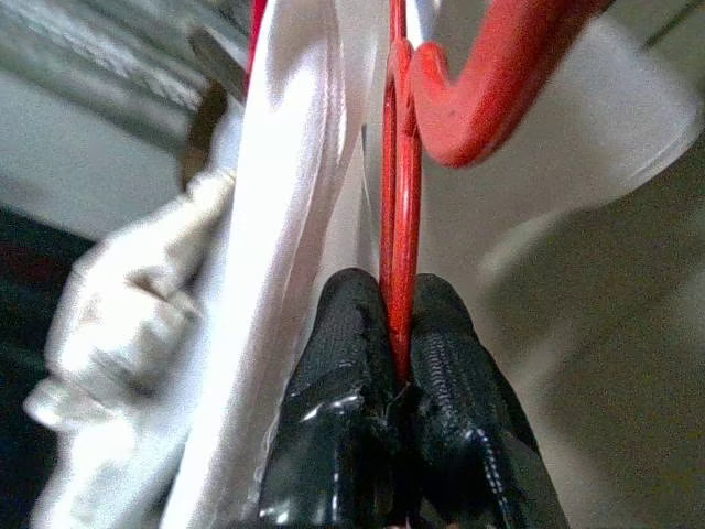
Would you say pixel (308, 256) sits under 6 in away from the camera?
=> Yes
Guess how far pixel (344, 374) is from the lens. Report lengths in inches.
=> 2
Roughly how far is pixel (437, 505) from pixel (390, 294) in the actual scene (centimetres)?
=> 3
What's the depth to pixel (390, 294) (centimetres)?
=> 7
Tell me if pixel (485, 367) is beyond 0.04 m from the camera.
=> Yes
